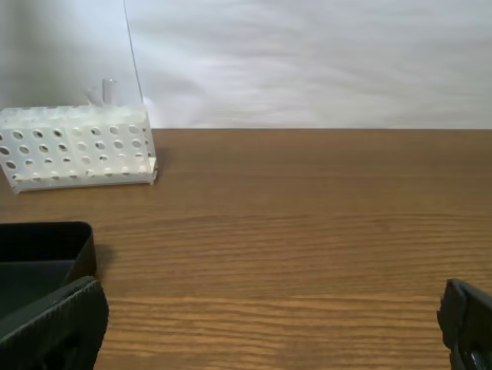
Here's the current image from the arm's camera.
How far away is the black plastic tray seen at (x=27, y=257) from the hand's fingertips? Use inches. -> 13.3 inches.
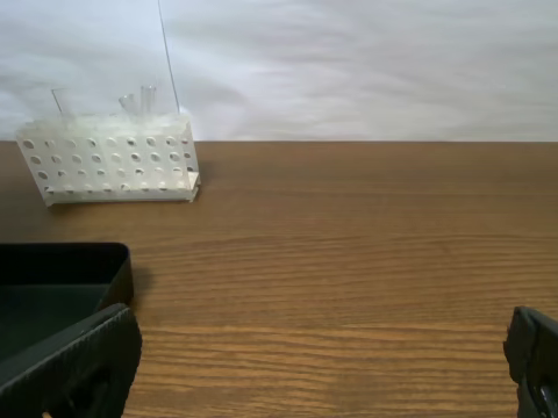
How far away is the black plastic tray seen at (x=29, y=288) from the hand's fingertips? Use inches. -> 14.0 inches.
